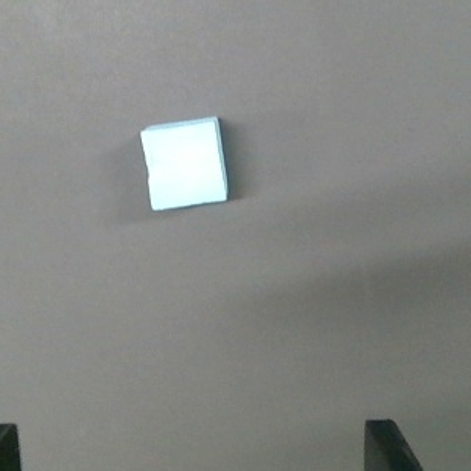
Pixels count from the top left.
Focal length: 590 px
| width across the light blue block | 57 mm |
